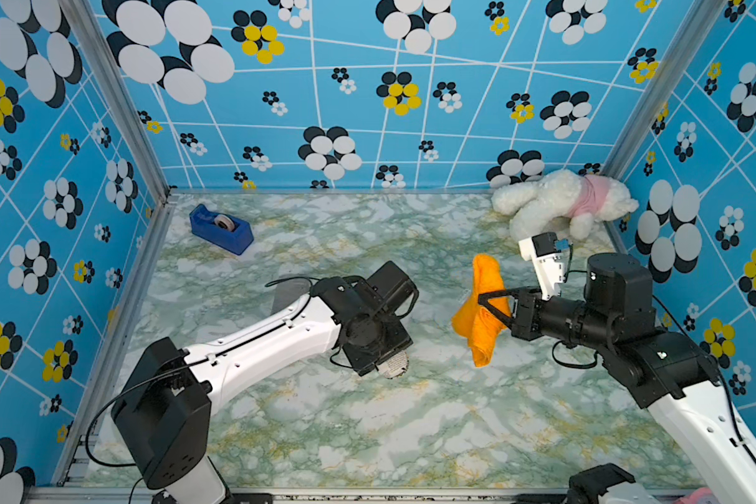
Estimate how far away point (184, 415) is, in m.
0.418
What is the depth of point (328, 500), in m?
0.785
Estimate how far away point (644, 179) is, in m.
1.096
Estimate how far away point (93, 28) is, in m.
0.902
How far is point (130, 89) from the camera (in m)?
1.031
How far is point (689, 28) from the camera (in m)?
0.898
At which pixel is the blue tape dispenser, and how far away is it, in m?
(234, 235), 1.072 m
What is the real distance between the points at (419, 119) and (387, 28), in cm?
24.5
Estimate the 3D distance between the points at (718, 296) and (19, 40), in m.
1.324
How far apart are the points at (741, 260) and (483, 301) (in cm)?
51.8
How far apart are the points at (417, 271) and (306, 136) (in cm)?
43.0
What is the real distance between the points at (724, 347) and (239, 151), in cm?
112.2
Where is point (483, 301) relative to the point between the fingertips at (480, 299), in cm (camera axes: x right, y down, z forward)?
0.2, 0.1, -1.2
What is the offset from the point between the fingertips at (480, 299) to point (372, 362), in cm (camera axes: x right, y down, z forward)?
-16.6, 10.0, 1.0
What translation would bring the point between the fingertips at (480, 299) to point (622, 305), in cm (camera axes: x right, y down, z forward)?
11.5, -1.9, -17.8
